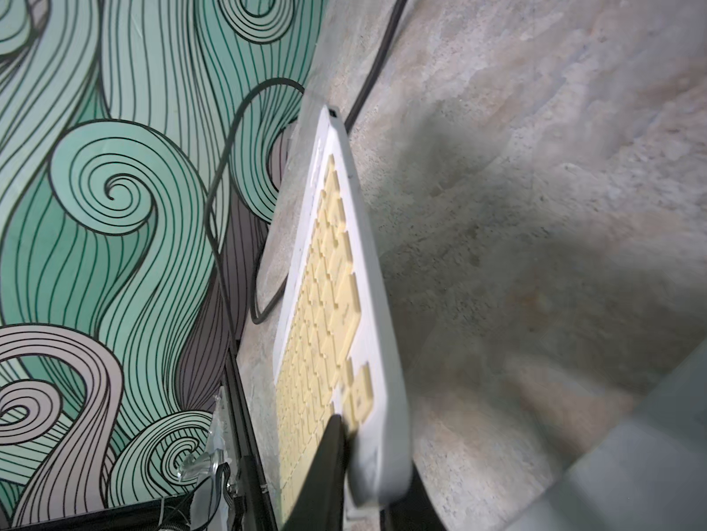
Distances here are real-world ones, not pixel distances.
What is the direct line distance between the spot at pixel column 89, row 251 and the spot at pixel column 415, row 89?
Answer: About 43.0 cm, straight-line.
So how far is the spot at pixel column 589, row 223 from the spot at pixel column 647, row 83?
Answer: About 4.5 cm, straight-line.
Camera distance of the spot at pixel column 89, row 251?
Answer: Roughly 38.3 cm from the viewpoint.
How far are the spot at pixel column 346, row 489 and the spot at pixel column 108, row 454 from each other?
Answer: It's about 57.5 cm.
How far from the camera would you say the spot at pixel column 108, row 454 is?
Answer: 46.2 cm, roughly.
